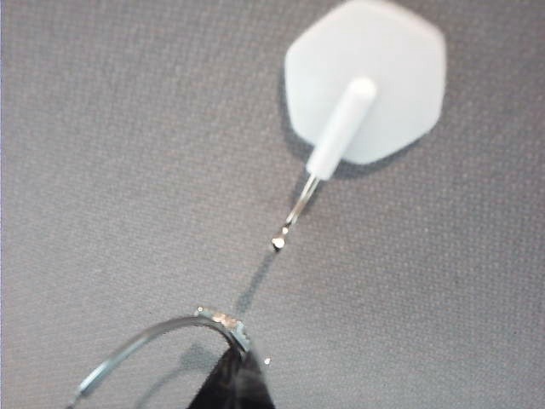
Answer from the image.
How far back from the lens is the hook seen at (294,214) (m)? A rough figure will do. 0.09 m
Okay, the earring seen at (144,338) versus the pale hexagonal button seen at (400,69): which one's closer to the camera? the pale hexagonal button
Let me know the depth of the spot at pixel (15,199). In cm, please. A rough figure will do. 10 cm
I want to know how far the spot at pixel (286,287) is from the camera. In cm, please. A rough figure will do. 10 cm
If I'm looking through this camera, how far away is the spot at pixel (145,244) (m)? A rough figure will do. 0.10 m
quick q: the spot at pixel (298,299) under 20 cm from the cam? yep
